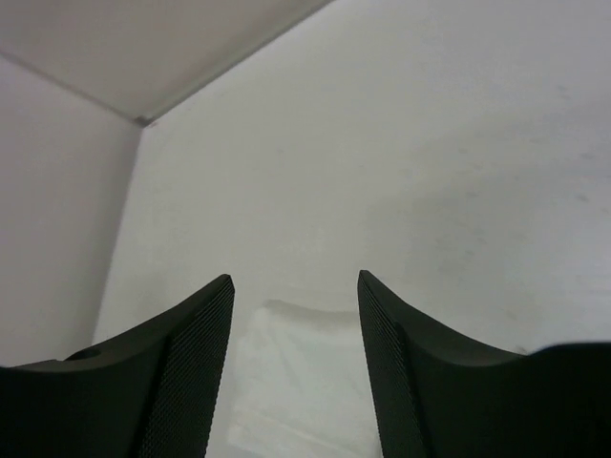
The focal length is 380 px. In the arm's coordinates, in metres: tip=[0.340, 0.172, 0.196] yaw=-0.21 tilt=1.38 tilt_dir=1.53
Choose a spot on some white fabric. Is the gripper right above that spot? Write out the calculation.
White fabric: pixel (304, 405)
Spot straight below the gripper: (465, 335)
Offset right in the picture: about -0.157 m
Offset up in the picture: about -0.043 m
Picture right, in the arm's axes = (cos(yaw), sin(yaw)) = (cos(-0.21), sin(-0.21)) = (0.978, -0.208)
Picture up, in the arm's axes = (-sin(yaw), cos(yaw)) = (0.208, 0.978)
Move = offset right * picture right + offset up * picture up = -0.157 * (0.978, -0.208) + (-0.043) * (0.208, 0.978) = (-0.162, -0.009) m
New position = tip + move = (0.340, 0.172) + (-0.162, -0.009) = (0.178, 0.163) m
Length of the move = sqrt((-0.162)^2 + (-0.009)^2) = 0.162 m
Lined up (within 0.02 m)? 0.162 >= 0.02, so no
